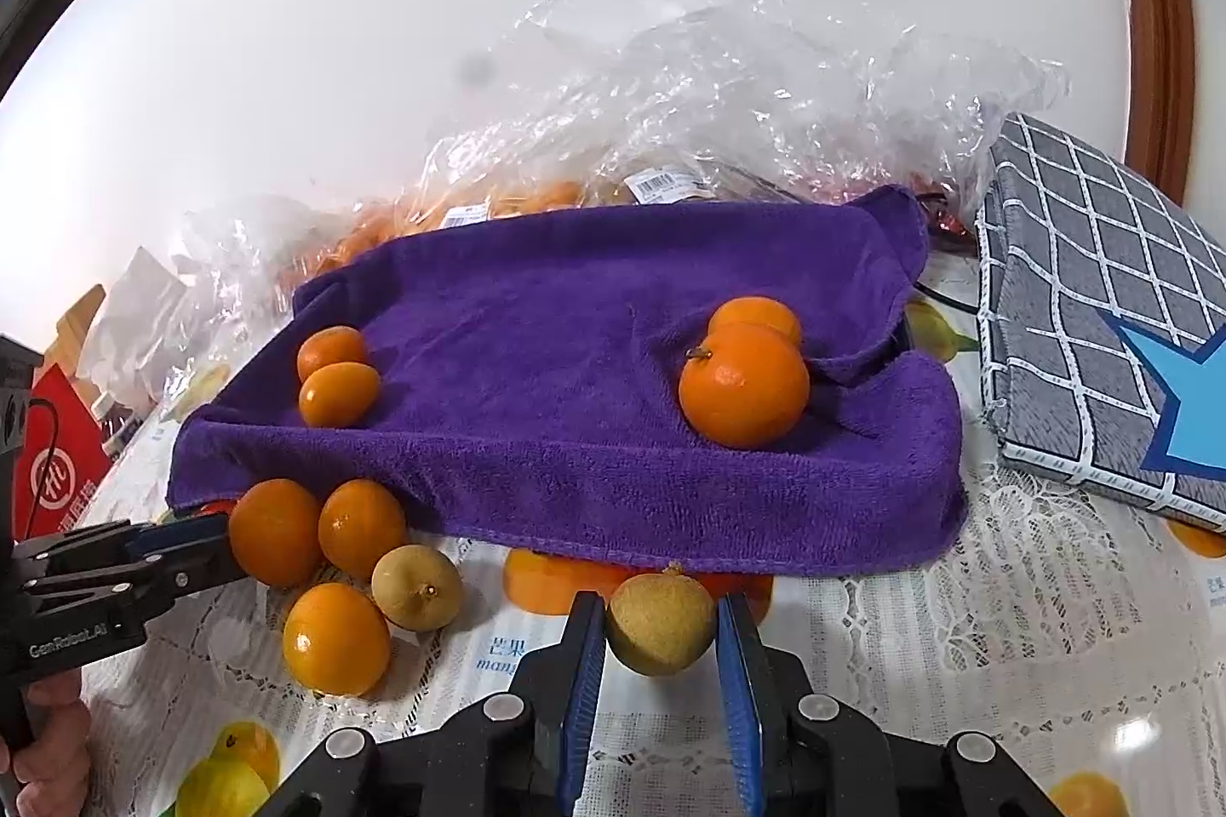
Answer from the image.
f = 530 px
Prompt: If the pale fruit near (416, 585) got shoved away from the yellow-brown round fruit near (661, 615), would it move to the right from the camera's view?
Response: No

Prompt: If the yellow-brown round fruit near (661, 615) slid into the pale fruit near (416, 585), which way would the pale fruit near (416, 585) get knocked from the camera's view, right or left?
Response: Left

